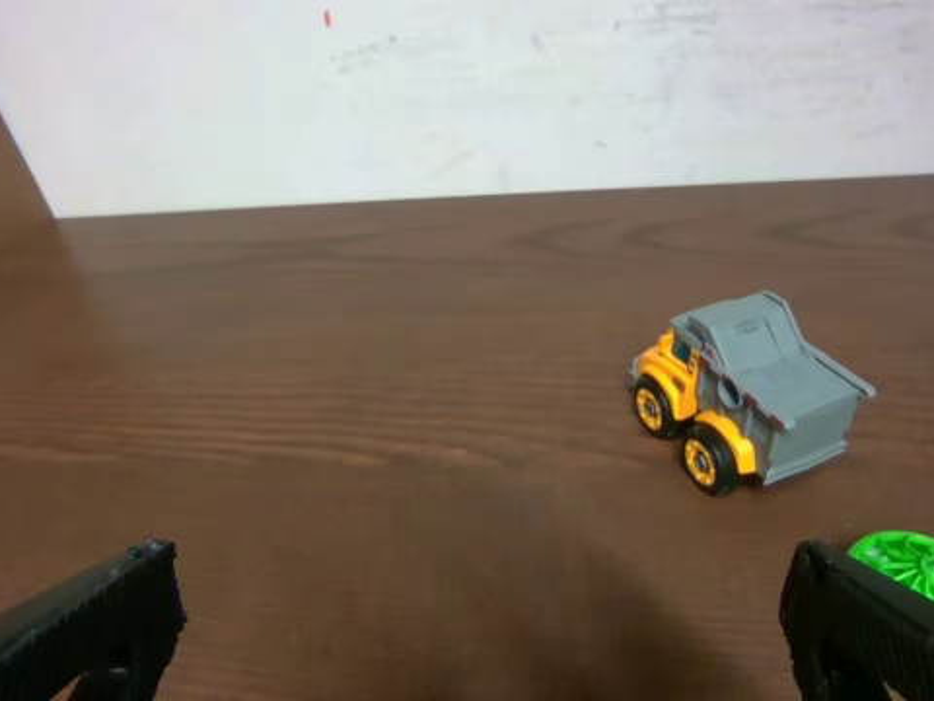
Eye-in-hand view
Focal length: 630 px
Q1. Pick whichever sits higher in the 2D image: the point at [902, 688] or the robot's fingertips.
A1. The robot's fingertips.

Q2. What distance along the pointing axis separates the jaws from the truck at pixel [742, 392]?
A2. 0.162 meters.

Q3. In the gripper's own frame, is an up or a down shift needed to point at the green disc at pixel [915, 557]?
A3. Down.

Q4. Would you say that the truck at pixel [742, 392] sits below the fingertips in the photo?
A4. No.

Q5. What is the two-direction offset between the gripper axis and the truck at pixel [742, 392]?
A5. Right 0.115 meters / down 0.061 meters.

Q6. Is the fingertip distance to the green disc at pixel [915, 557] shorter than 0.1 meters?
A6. No.

